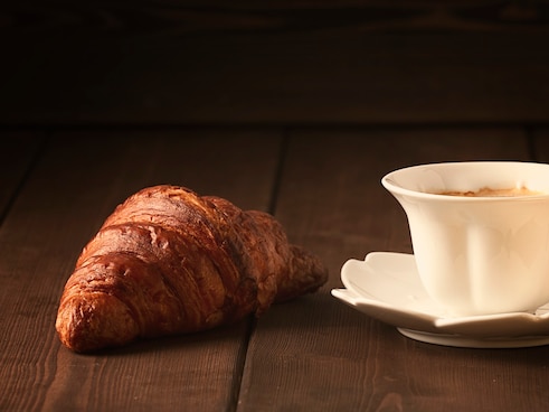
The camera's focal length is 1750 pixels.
The real-world width of the croissant is close to 0.067 meters.
The white saucer near (501, 330) lies at a distance from the white coffee cup near (500, 231) of about 0.043 meters.
